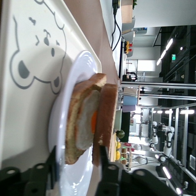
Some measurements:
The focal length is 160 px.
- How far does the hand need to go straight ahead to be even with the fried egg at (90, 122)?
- 2.7 cm
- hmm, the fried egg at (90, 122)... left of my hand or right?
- Right
